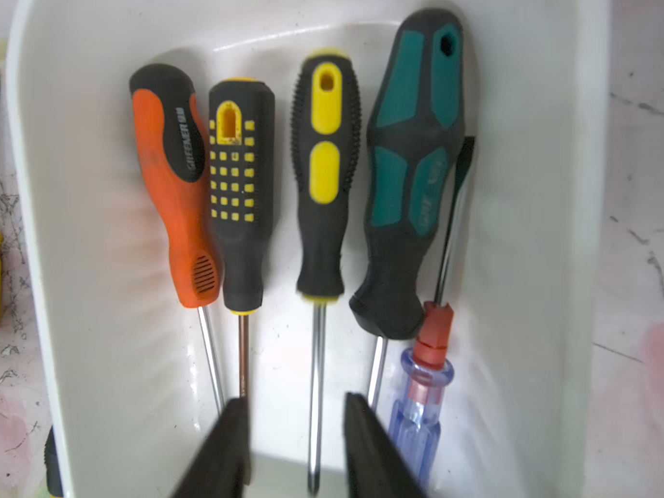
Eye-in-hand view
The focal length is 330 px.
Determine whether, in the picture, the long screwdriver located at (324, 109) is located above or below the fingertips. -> Above.
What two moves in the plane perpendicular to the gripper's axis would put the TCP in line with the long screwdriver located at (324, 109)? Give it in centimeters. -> Right by 1.0 cm / up by 7.1 cm.
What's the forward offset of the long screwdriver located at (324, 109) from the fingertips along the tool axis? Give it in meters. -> 0.059 m.
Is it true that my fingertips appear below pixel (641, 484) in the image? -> No.
